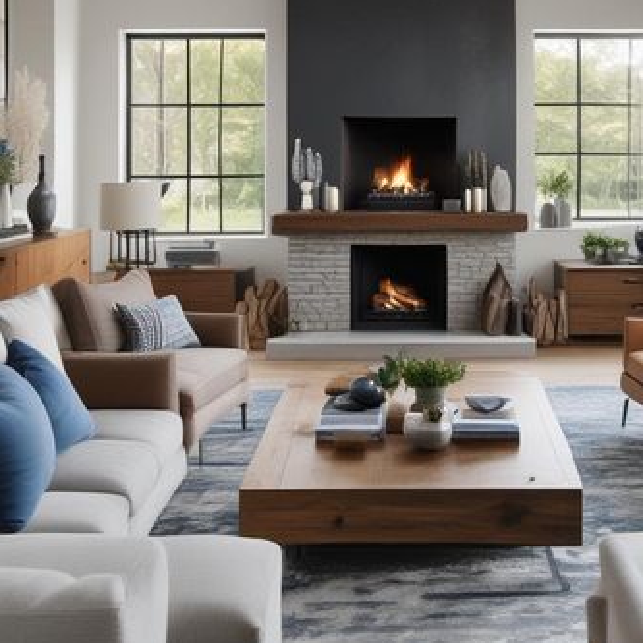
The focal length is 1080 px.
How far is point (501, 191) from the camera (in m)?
8.02
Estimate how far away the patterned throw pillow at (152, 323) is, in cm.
485.2
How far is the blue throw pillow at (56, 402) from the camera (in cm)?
345.5
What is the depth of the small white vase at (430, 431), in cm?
374.2
